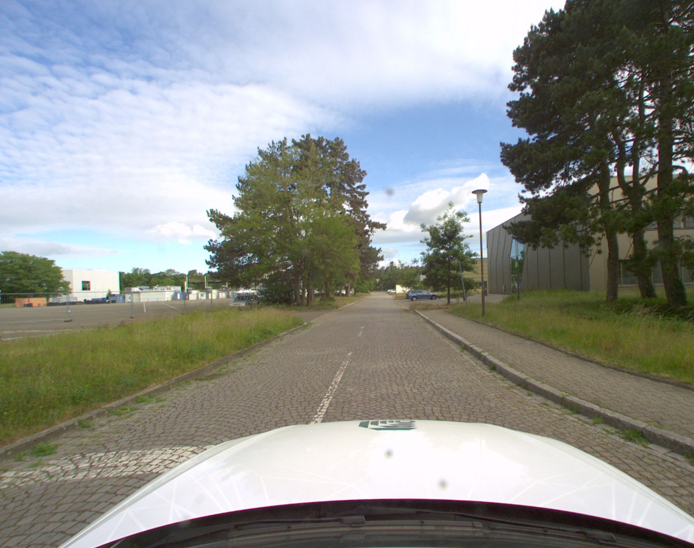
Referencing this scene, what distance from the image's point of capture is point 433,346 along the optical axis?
9.15 metres

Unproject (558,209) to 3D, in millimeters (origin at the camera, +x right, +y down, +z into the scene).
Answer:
(8800, -2642, 13595)

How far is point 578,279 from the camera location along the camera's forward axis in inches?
1110

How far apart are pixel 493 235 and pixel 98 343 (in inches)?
2004

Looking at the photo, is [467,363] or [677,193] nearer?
[467,363]

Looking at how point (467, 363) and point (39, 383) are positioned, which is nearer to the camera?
point (39, 383)

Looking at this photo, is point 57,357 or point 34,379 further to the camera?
point 57,357

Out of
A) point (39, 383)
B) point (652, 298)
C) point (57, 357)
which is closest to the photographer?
point (39, 383)

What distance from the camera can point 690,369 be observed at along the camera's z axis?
4581 millimetres

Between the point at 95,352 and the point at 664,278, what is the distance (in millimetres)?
21526

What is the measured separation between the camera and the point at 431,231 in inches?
1013

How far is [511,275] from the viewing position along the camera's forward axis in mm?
43744

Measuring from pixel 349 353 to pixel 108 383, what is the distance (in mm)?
4570

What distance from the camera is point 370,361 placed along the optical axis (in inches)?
292

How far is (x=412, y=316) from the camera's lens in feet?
64.6

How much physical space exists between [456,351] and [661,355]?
4.25m

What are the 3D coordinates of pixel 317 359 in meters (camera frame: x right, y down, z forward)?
(-0.64, 1.94, 7.91)

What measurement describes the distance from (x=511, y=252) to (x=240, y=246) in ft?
109

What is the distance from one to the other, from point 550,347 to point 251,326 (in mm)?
9218

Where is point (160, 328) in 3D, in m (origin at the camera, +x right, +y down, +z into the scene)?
(-5.72, 1.70, 11.36)

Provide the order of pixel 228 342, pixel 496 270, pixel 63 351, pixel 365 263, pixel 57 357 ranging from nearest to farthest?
pixel 57 357 → pixel 63 351 → pixel 228 342 → pixel 496 270 → pixel 365 263

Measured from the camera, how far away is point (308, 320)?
2033 cm

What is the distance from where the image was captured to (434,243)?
2526 cm
